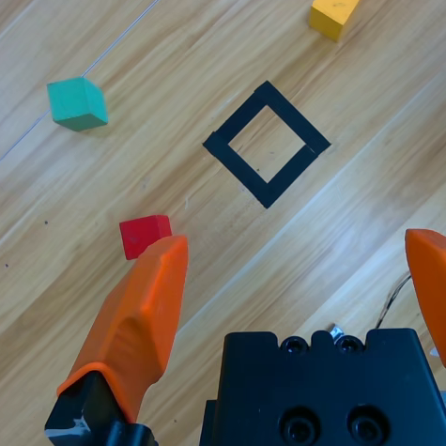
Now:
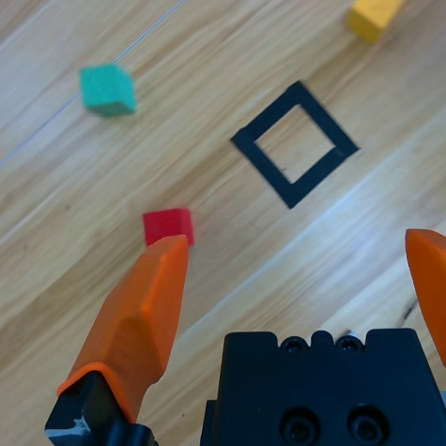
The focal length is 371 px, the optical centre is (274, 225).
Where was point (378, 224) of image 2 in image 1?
[355, 217]
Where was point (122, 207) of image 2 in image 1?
[101, 219]
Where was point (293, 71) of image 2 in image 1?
[260, 73]
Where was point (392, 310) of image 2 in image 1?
[375, 301]
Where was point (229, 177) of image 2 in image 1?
[204, 181]
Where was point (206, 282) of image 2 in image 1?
[188, 286]
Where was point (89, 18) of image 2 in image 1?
[55, 33]
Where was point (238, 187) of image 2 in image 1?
[213, 190]
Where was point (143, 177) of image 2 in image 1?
[119, 187]
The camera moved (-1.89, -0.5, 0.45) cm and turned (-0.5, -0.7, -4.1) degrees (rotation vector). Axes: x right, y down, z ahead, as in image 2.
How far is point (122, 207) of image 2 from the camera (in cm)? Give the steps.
Same point in image 1: (101, 219)
Lens distortion: small
Corrected for the turn = (101, 219) rotated by (0.5, 0.7, 4.1) degrees = (107, 204)
Parallax in x = 107 - 122 = -15 px
Pixels from centre = 107 - 274 = -167 px
Depth = (focal length * move right - pixels from centre * move ahead) / parallax = (371 * (-1.89) - (-167) * 0.45) / (-15) = (-701.19 - (-75.15)) / (-15) = -626.04 / (-15) = 41.7 cm
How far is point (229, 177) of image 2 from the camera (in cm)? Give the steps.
Same point in image 1: (204, 181)
Lens distortion: small
Corrected for the turn = (204, 181) rotated by (0.5, 0.7, 4.1) degrees = (212, 173)
Parallax in x = 212 - 229 = -17 px
Pixels from centre = 212 - 274 = -62 px
Depth = (focal length * move right - pixels from centre * move ahead) / parallax = (371 * (-1.89) - (-62) * 0.45) / (-17) = (-701.19 - (-27.9)) / (-17) = -673.29 / (-17) = 39.6 cm
